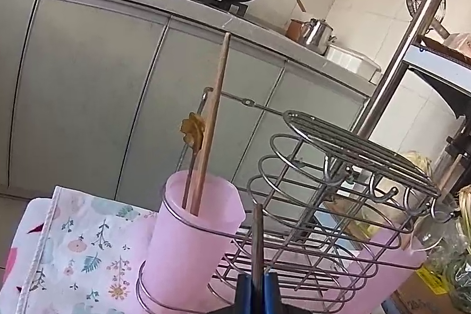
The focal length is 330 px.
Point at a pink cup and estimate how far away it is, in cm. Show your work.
Position in the image: (182, 261)
Endpoints: (149, 245), (219, 262)
Size in pixels = √((219 − 149)² + (262 − 245)²) = 72 px
Actual size ≈ 5.6 cm
Distance = focal length × actual size / size in pixels = 330 × 5.6 / 72 = 25.7 cm
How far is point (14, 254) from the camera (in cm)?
28.6
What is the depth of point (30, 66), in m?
0.706
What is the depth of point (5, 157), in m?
0.821
